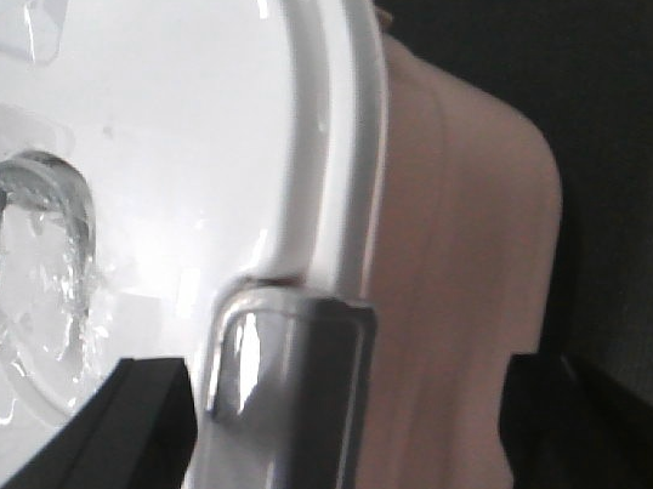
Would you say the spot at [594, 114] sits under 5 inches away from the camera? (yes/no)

No

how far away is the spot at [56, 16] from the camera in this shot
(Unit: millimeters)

About 173 millimeters.

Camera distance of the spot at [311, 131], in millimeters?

115 millimeters, roughly.

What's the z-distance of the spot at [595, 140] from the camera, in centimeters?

Estimated at 22 centimeters.

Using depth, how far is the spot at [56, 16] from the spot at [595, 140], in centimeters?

Best guess: 18 centimeters.

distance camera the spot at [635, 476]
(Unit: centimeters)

8 centimeters.

